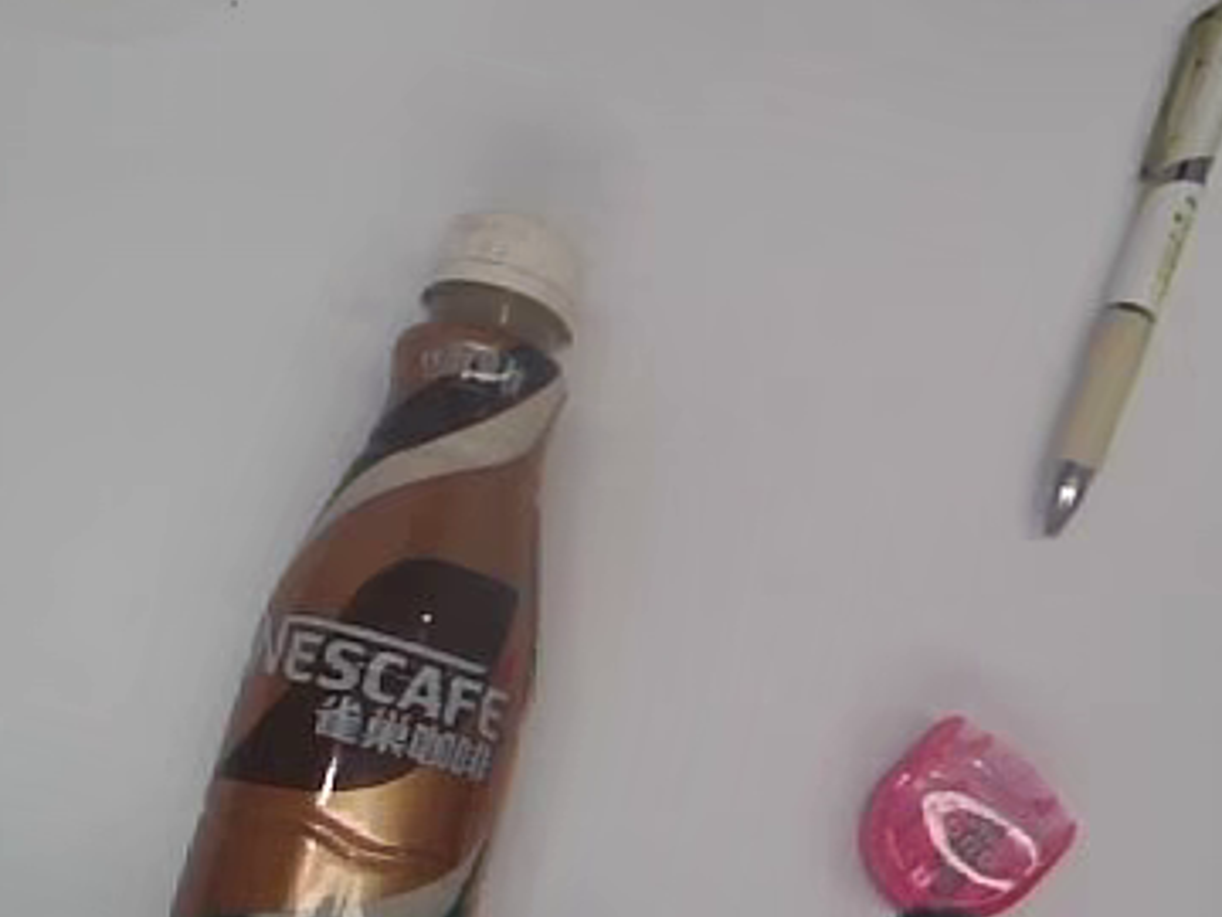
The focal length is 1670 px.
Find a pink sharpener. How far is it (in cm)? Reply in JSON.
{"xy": [965, 826], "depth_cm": 34.5}
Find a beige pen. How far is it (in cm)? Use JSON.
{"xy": [1220, 39], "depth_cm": 38.5}
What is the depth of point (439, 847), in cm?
30.9
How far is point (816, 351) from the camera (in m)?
0.381
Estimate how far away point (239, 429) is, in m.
0.377
